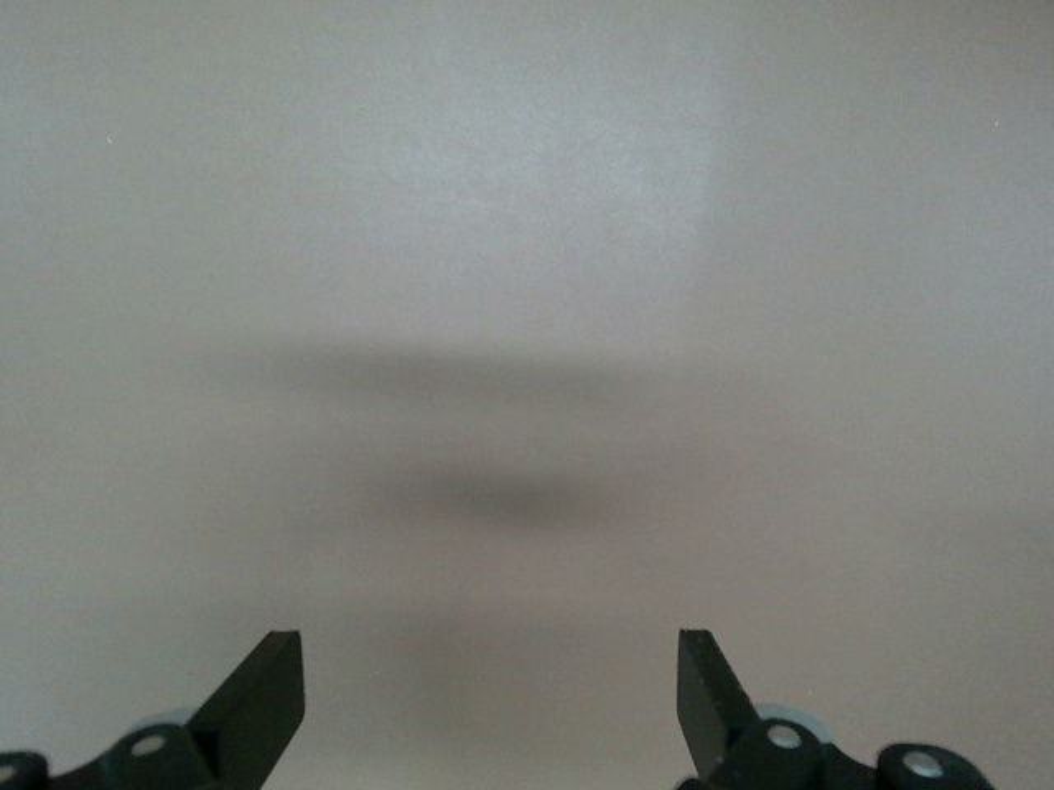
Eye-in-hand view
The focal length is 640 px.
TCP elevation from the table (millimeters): 286
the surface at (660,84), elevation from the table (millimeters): 0
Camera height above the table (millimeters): 433
